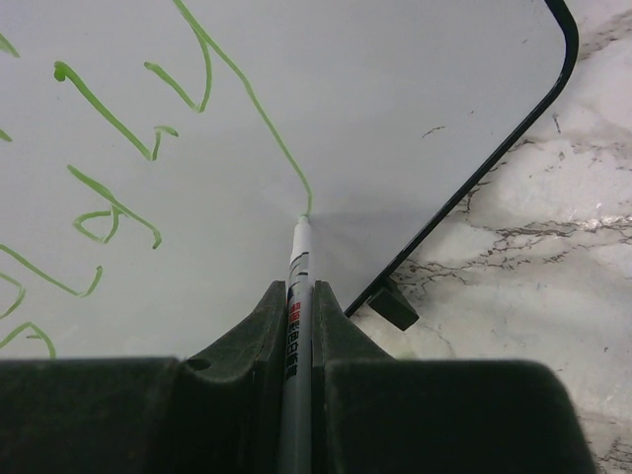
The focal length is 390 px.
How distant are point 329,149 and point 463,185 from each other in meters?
0.071

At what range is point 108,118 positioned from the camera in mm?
142

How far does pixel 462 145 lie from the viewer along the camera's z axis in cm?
18.4

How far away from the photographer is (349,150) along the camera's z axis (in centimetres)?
17.7

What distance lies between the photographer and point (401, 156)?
0.184 m

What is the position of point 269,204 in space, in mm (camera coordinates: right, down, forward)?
(-23, -16, 182)

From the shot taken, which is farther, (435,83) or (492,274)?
(492,274)

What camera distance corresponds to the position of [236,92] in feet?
0.490

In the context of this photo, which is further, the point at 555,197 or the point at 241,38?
the point at 555,197

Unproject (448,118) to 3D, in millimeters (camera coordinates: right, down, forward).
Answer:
(60, -55, 178)

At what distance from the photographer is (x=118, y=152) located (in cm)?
15.0

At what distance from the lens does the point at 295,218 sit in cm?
19.1

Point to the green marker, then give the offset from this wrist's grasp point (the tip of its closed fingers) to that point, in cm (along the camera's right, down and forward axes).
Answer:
(299, 252), offset (-0.2, -1.4, 1.2)

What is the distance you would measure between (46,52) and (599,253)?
0.828 ft

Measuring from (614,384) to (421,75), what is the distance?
18.0cm

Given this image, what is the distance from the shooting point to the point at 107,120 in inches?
5.62

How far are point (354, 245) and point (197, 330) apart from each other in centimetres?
10.1

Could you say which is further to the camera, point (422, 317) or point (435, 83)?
point (422, 317)
